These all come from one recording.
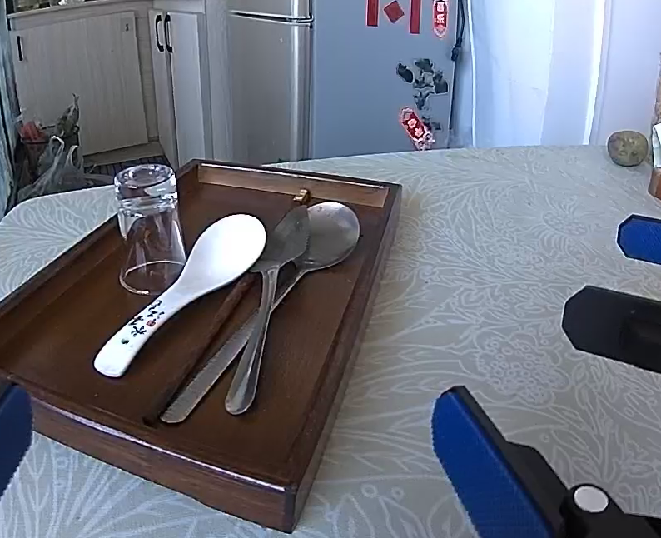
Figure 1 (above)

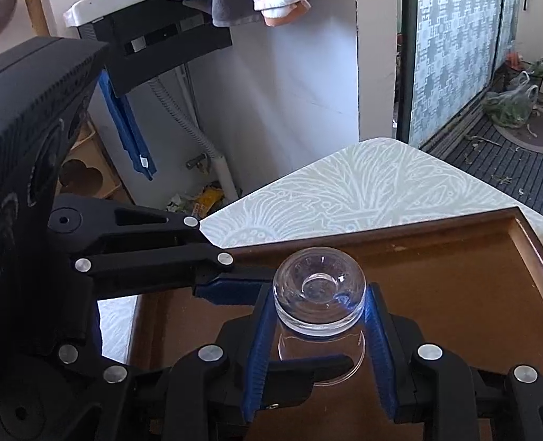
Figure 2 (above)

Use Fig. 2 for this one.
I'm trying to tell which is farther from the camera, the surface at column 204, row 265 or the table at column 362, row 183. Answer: table at column 362, row 183
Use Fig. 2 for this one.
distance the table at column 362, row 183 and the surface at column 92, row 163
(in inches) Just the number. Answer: 39.3
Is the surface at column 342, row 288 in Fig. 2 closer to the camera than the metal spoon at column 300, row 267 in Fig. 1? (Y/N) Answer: Y
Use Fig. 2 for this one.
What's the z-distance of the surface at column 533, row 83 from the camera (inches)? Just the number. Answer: 40.8
